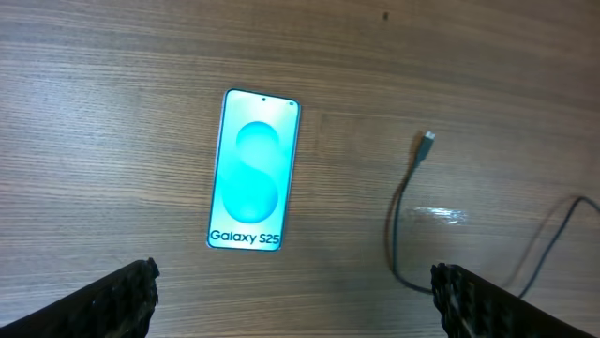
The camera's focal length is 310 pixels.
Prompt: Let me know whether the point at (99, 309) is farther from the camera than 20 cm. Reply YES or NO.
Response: NO

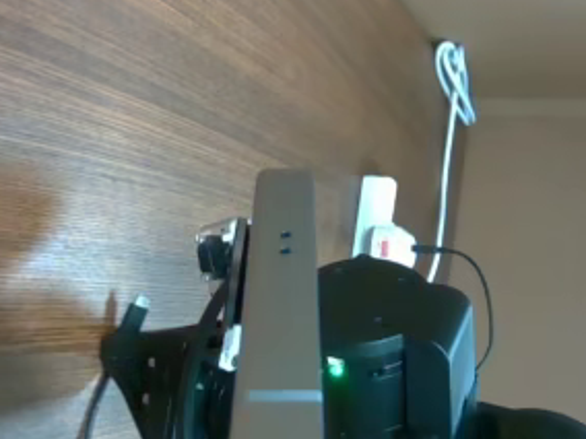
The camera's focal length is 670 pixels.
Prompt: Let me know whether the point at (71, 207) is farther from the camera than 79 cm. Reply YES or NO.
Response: NO

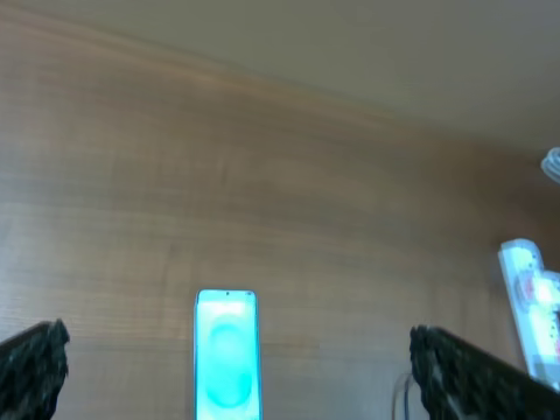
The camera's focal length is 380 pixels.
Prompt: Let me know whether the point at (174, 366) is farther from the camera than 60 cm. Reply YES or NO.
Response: NO

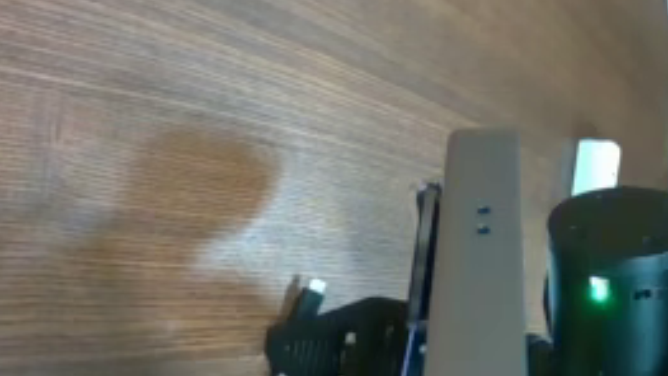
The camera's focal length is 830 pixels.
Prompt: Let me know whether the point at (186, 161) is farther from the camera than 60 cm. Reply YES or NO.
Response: NO

